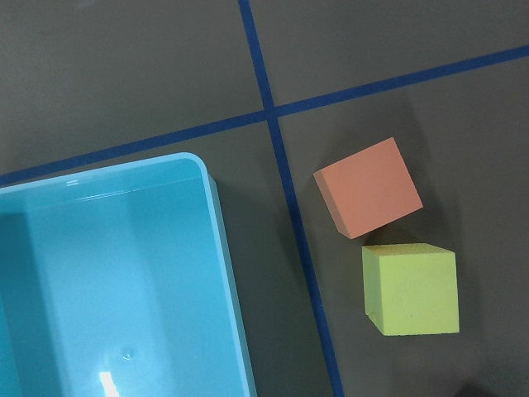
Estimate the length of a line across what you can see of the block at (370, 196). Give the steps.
Real span ≈ 6.1 cm
Edge pixels: (352, 154), (383, 224)
Span in the image = sqrt((383 - 352)^2 + (224 - 154)^2) = 77 px
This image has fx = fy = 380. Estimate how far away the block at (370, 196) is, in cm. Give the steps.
Depth = focal length * real span / span in the image = 380 * 6.1 / 77 = 30.1 cm
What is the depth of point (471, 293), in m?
0.37
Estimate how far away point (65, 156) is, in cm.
37.1
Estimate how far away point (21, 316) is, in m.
0.37
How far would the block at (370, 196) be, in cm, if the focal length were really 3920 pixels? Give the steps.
Depth = focal length * real span / span in the image = 3920 * 6.1 / 77 = 310.5 cm
